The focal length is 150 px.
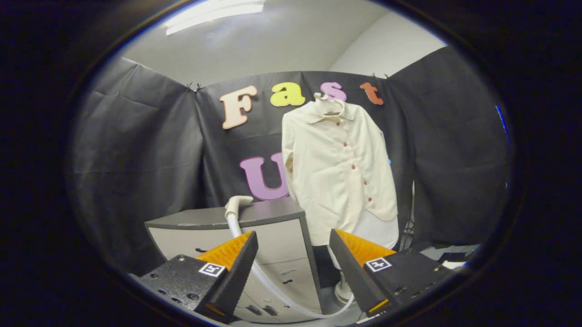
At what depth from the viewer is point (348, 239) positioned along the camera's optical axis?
0.376 ft

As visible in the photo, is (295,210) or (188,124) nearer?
(295,210)

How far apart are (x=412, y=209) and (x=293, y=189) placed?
119.4 centimetres

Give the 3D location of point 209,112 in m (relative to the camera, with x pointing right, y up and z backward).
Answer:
(-0.587, 0.454, -0.843)

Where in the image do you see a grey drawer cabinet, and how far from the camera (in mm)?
(272, 227), 322 mm

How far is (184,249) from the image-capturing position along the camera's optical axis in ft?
0.92

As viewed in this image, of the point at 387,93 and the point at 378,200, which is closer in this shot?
the point at 378,200

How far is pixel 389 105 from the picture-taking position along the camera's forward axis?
101.0cm

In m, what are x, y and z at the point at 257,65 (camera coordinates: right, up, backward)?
(-0.513, 1.657, -1.535)

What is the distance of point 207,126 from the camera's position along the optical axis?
32.74 inches

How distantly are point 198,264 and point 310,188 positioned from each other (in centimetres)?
46.7

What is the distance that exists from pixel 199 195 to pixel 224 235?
0.59m

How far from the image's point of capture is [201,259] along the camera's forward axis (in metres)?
0.07

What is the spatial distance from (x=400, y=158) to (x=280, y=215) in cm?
106.2

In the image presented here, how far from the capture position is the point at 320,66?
6.048 ft

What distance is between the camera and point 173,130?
2.167ft

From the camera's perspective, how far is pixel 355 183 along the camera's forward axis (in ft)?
1.74

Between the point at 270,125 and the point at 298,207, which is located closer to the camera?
the point at 298,207

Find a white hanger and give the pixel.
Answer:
(323, 98)

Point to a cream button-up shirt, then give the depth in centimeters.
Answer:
(339, 168), 54.0 centimeters
